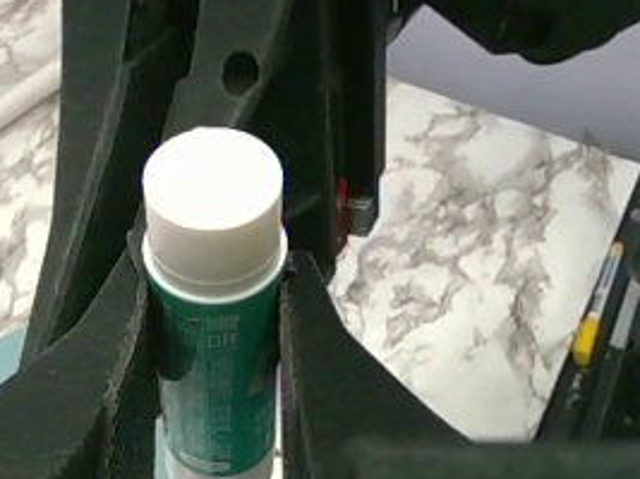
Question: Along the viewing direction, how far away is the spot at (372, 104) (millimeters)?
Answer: Approximately 229 millimeters.

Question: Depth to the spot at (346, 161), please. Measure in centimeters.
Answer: Approximately 23.5 centimeters.

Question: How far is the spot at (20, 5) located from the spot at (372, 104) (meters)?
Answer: Approximately 0.860 meters.

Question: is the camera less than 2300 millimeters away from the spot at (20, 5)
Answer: Yes.

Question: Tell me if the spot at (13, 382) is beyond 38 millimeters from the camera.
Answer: Yes.

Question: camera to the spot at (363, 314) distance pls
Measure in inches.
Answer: Approximately 27.8 inches.

